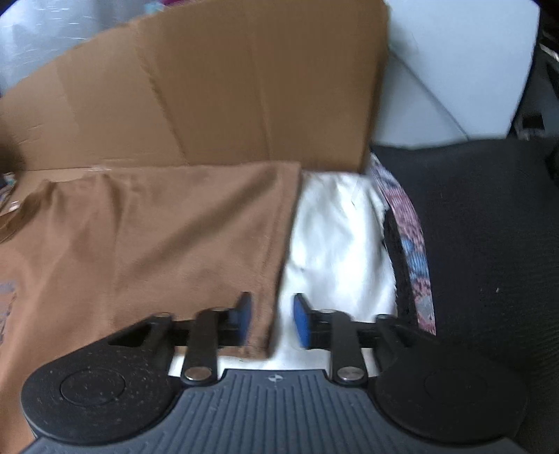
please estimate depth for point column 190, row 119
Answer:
11.0 in or so.
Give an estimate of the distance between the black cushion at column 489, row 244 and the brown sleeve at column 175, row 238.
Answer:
Roughly 9.4 in in a straight line.
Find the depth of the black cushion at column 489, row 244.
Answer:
3.6 in or so.
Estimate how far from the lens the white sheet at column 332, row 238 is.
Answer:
It's roughly 8.8 in from the lens.
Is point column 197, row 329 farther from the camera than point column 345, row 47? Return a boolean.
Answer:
False
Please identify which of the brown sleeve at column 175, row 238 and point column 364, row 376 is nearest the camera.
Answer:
It looks like point column 364, row 376 is nearer.
